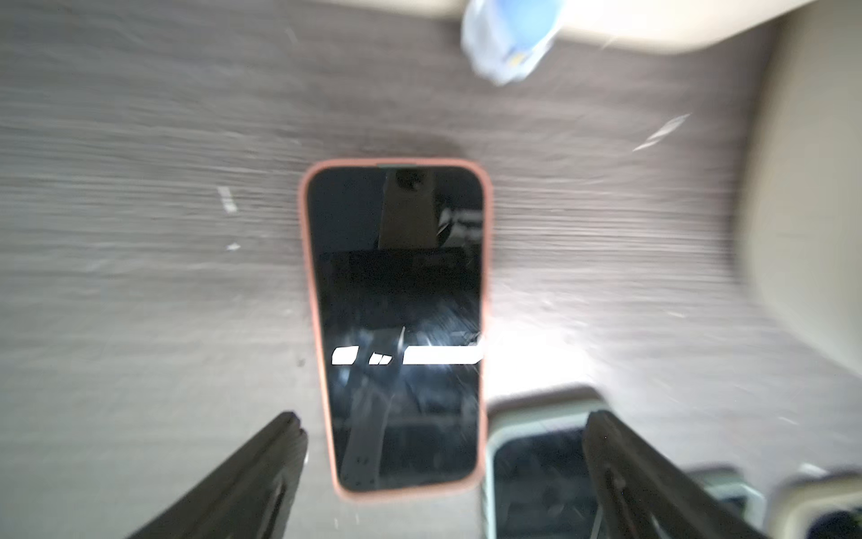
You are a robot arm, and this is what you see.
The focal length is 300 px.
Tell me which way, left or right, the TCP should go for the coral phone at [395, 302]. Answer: left
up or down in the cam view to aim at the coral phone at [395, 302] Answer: up
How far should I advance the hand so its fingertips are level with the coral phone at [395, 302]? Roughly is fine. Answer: 44 mm
